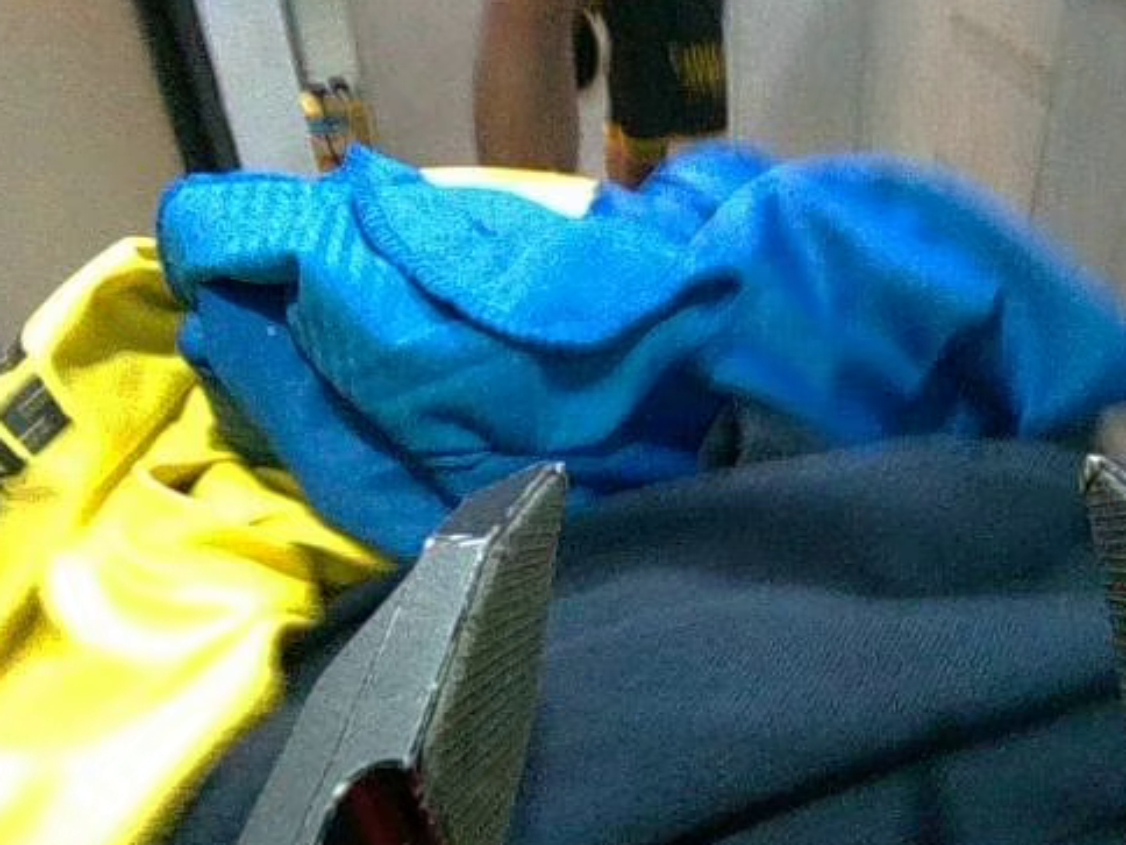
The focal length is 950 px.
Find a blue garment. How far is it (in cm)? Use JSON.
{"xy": [559, 308], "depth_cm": 20.9}
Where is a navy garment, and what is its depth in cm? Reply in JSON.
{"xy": [880, 678], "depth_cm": 16.0}
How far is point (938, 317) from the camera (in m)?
0.252
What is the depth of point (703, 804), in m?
0.149
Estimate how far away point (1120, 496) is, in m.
0.099
